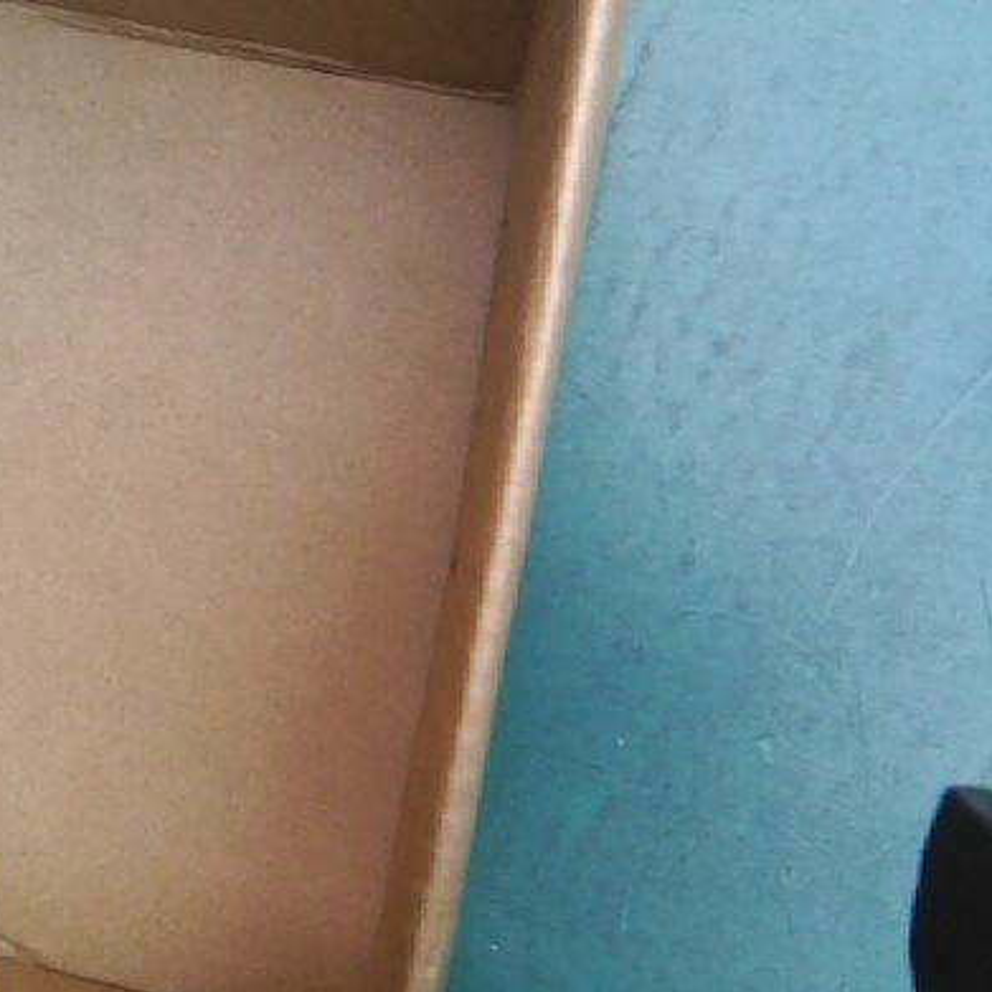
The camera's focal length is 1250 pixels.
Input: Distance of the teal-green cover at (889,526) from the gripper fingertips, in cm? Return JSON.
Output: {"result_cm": 14.4}
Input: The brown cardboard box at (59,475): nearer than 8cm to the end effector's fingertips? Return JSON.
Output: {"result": false}
